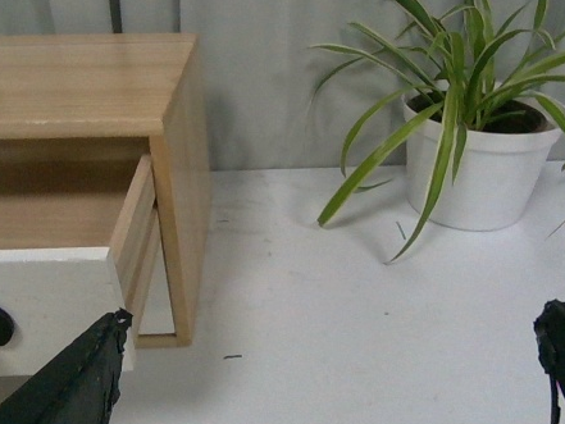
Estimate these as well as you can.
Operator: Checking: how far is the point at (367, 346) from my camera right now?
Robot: 17.5 in
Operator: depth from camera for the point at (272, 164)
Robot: 28.1 in
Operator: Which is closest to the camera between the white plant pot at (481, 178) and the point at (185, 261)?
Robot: the point at (185, 261)
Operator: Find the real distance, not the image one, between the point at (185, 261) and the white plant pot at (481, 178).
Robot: 12.8 in
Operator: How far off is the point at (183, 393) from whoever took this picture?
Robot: 15.7 in
